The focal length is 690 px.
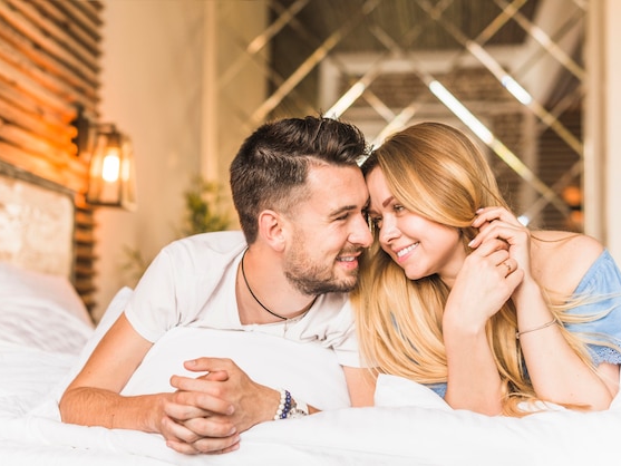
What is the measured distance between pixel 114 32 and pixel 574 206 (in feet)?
9.33

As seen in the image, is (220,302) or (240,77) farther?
(240,77)

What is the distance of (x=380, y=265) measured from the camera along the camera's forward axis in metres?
1.69

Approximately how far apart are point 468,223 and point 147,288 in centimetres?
71

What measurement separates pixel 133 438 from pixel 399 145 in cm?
85

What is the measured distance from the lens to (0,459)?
104cm

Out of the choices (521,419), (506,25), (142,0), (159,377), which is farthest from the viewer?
(506,25)

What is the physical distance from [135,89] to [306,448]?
2700 mm

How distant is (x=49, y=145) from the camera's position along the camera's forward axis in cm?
246

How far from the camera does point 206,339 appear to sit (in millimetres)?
1423

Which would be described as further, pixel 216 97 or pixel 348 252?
pixel 216 97

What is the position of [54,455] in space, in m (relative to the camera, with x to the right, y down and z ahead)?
(-0.38, 0.33, 1.03)

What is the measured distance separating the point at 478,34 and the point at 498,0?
26 cm

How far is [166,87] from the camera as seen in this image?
12.7 feet

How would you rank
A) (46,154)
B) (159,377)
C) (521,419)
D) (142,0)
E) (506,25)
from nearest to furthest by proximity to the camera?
(521,419)
(159,377)
(46,154)
(142,0)
(506,25)

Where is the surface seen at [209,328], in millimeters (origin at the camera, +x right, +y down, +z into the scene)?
(-225, 212, 1536)

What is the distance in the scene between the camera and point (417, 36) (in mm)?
4568

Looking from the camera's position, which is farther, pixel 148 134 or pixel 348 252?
pixel 148 134

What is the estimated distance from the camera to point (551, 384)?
4.48 ft

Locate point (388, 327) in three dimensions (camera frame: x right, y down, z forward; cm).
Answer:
(18, 21, 157)

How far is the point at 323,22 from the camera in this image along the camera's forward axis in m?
4.74

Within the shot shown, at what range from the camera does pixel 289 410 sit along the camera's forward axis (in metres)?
1.28

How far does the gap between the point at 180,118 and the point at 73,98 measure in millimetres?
1501
